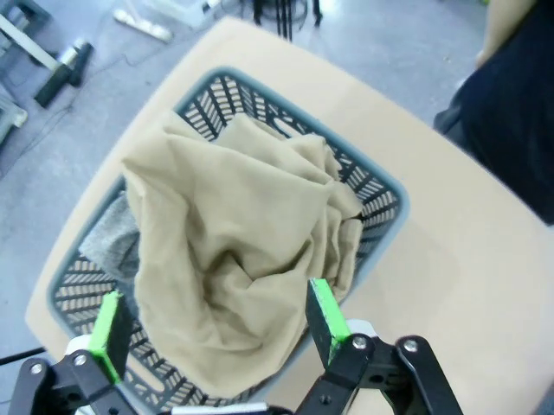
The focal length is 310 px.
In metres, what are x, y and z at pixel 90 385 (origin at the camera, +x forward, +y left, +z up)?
(0.068, 0.052, -0.048)

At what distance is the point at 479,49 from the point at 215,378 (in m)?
1.899

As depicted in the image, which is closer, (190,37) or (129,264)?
(129,264)

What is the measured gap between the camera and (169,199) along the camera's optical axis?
0.194 m

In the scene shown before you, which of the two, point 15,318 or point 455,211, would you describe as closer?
point 455,211

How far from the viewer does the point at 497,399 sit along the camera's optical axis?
0.323m

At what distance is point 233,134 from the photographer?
0.778 ft

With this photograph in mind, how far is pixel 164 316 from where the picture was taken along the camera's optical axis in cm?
20.5

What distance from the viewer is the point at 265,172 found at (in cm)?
19.1

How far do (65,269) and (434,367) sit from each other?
31.9 centimetres

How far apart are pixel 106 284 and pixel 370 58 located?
145.7 cm

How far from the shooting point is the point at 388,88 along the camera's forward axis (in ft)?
4.312

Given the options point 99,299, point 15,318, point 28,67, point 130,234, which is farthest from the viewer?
point 28,67

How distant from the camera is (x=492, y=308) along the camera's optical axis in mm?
345

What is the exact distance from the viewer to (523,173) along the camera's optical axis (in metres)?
0.401

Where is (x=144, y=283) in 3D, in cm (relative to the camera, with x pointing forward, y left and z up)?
(19.2, 8.8, -4.5)

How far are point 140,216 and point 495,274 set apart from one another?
0.425m

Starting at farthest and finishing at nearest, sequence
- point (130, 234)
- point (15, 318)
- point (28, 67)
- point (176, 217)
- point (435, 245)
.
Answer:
point (28, 67), point (15, 318), point (435, 245), point (130, 234), point (176, 217)

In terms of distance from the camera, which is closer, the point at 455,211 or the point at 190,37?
the point at 455,211

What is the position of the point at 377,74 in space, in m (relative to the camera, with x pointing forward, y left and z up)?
(1.326, -0.472, 0.658)

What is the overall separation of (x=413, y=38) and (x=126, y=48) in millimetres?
1528

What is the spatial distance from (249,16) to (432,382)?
5.678 feet

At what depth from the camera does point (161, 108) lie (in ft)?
1.345
